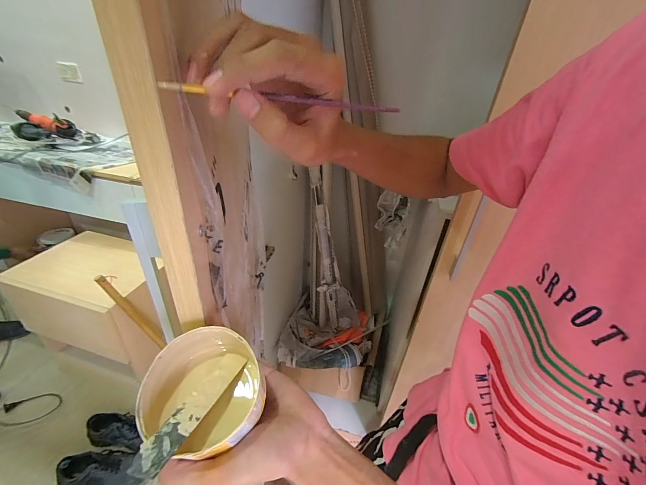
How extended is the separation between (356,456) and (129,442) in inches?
49.40

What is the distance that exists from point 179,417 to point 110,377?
135.4 centimetres

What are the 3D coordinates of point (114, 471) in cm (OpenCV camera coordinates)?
(-69.8, 76.6, 97.7)

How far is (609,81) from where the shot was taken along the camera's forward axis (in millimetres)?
211

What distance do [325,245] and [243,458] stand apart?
35.33 inches

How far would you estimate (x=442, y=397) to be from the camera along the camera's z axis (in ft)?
1.113

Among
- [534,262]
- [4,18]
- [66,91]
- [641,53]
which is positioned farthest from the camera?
[66,91]

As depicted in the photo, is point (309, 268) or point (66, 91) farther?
point (66, 91)

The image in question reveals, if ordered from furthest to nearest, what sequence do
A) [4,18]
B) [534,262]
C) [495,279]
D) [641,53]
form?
[4,18] > [495,279] > [534,262] > [641,53]

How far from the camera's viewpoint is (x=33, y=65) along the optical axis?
4.989 ft

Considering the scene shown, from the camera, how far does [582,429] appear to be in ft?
0.708

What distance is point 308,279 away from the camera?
1.462 meters

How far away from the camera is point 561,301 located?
0.758 ft

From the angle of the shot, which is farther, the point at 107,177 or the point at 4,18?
the point at 4,18

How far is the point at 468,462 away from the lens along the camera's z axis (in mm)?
294

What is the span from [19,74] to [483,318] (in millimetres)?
2317

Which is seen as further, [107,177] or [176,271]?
[107,177]

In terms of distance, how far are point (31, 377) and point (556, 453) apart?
6.011ft

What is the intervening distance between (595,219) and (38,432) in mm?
1713

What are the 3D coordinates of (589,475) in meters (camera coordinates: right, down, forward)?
(0.193, 0.168, 0.211)

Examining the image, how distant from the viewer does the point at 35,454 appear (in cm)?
104.7

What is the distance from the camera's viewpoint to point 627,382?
19.5cm

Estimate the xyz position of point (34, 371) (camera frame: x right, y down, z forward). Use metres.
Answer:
(-1.272, 0.568, 1.285)
